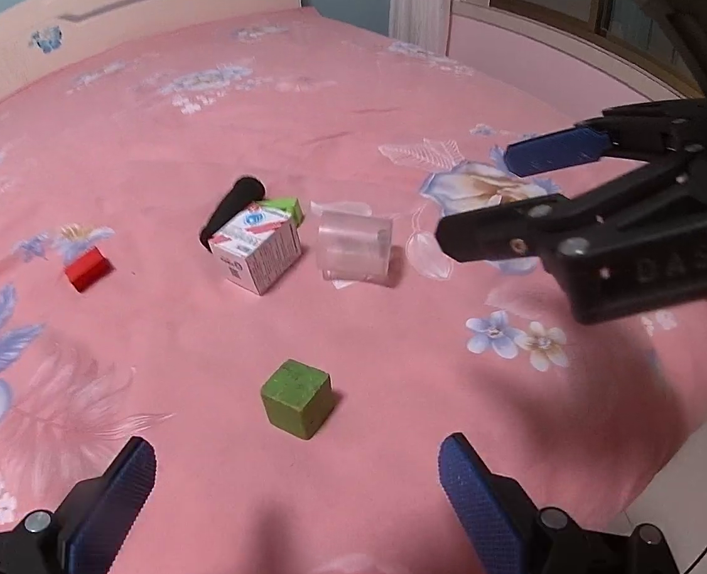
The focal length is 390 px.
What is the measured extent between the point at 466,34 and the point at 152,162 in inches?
68.74

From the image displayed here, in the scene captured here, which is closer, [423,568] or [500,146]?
[423,568]

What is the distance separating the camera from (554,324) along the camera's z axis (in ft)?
0.849

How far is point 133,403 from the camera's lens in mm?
214

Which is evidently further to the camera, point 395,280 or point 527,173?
point 395,280

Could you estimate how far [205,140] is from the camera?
0.486m

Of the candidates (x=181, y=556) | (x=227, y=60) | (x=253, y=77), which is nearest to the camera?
(x=181, y=556)

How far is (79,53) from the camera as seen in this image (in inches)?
48.08

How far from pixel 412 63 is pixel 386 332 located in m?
0.810

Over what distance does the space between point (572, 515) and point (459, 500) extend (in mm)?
151

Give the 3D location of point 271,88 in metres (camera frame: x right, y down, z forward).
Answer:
(-0.138, -0.374, 0.639)

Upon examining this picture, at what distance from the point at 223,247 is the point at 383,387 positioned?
0.505 ft

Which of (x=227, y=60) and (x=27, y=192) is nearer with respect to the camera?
(x=27, y=192)

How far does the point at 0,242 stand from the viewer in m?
0.331

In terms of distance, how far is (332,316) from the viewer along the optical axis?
277mm

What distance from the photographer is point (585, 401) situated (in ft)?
0.700

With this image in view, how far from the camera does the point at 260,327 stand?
26.9 centimetres

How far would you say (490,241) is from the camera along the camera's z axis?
11.9 cm

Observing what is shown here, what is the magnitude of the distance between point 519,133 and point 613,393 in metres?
0.454

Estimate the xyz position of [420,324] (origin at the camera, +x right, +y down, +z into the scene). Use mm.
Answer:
(47, 25, 265)

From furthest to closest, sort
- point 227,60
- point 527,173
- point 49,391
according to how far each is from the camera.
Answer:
point 227,60 > point 49,391 > point 527,173

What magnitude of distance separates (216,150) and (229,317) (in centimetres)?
28.8

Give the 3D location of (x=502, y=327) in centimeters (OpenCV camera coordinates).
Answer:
(10.5, 2.5, 25.4)
